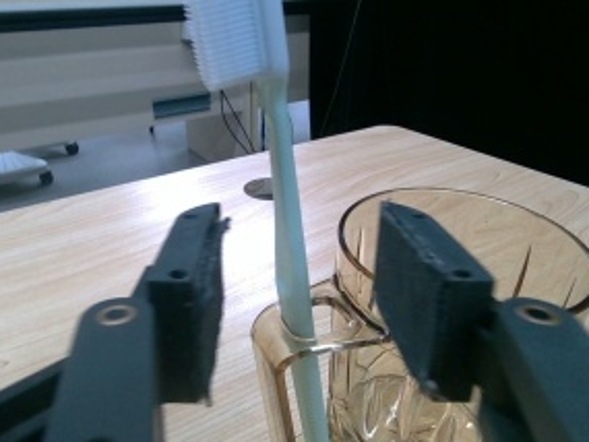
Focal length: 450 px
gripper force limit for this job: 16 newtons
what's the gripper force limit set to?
16 newtons
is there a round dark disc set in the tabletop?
yes, there is one
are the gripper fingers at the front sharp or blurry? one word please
blurry
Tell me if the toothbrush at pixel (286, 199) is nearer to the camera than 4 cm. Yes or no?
no
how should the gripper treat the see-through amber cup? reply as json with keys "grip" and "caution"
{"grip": "gentle", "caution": "it could crack or tip over, so move slowly and don't squeeze hard"}
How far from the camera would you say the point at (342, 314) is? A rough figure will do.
approx. 14 cm
